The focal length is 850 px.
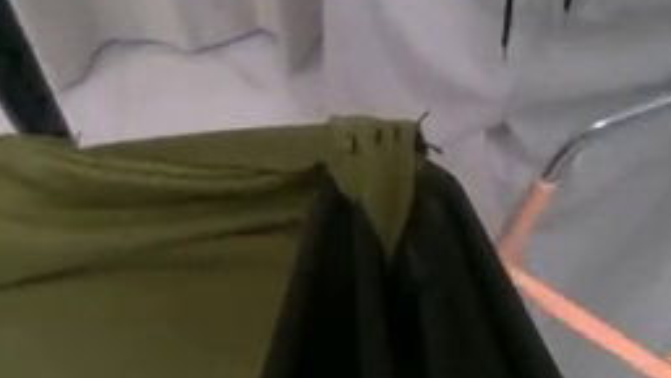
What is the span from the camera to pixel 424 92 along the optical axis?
748 mm

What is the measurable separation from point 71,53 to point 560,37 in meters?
1.14

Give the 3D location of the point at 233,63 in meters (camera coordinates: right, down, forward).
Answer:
(-0.188, -0.231, 1.561)

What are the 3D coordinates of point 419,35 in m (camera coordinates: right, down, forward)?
(0.068, -0.126, 0.696)

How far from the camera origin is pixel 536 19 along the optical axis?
1.909 feet

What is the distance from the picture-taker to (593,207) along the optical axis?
2.197ft

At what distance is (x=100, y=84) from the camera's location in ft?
5.08

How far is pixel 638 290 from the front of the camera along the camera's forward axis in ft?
2.30

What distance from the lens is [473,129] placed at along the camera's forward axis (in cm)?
74.5

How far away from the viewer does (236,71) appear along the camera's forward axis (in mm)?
1550

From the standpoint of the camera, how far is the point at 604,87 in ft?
1.85

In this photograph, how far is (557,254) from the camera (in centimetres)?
74.9

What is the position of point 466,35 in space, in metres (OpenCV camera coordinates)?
(0.101, -0.119, 0.660)
